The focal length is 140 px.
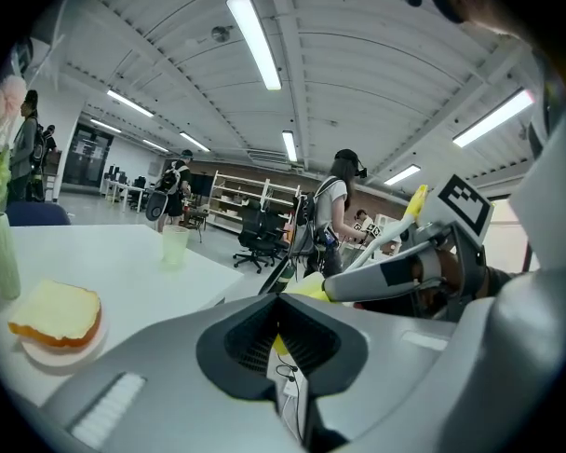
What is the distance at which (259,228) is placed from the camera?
251.4 centimetres

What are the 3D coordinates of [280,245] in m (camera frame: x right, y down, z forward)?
(-0.046, 0.381, 2.765)

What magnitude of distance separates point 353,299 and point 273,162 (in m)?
4.57

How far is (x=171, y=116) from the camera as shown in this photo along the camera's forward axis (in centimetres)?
246.3

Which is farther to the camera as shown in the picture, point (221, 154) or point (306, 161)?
point (221, 154)

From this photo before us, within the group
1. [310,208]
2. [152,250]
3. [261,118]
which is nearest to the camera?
[152,250]

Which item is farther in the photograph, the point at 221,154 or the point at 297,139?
the point at 221,154

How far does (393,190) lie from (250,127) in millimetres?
4322

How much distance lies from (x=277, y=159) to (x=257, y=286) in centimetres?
358.5

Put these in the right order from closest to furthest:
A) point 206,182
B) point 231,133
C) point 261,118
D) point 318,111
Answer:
point 318,111 → point 261,118 → point 231,133 → point 206,182

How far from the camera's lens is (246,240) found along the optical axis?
223.0 cm

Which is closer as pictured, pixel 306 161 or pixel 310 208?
pixel 310 208

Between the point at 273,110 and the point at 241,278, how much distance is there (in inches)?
115.58

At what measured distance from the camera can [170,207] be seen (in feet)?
6.00

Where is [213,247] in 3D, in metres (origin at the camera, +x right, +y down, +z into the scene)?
(-1.431, 0.436, 2.696)

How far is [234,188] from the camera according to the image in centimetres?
445.2

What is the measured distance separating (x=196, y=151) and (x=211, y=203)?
2.33 m

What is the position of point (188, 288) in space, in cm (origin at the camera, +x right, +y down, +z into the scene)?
(-22.0, 14.5, 27.3)

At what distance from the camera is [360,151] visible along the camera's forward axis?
8.845 feet

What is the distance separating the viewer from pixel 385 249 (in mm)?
3751

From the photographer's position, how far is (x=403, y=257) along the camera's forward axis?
8.2cm

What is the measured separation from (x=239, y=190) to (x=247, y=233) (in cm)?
261.4

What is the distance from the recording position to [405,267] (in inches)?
3.11
